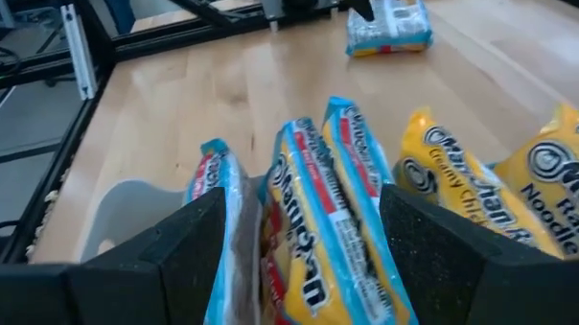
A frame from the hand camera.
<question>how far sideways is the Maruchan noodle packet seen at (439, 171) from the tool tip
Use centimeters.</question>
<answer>Maybe 7.5 centimetres to the right.</answer>
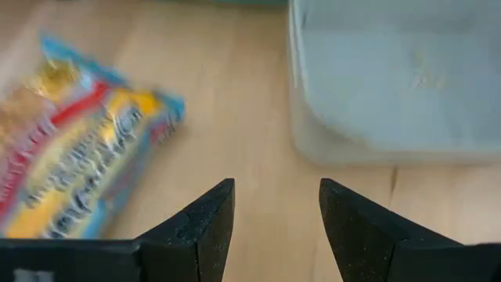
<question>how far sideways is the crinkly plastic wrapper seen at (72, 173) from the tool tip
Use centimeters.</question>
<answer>Maybe 12.0 centimetres to the left.</answer>
